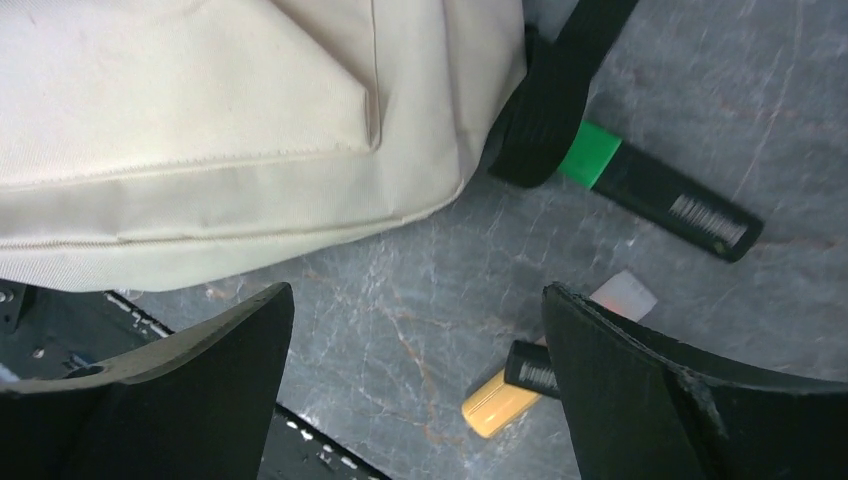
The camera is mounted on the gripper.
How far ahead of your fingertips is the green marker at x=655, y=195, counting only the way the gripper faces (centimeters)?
Around 6.3 centimeters to go.
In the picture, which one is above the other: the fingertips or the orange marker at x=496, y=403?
In the picture, the fingertips are above the orange marker at x=496, y=403.
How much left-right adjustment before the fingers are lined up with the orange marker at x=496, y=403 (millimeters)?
That's 41 millimeters to the right.
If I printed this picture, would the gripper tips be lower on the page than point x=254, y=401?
No.
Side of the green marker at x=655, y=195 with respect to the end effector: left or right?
From what I can see, right.
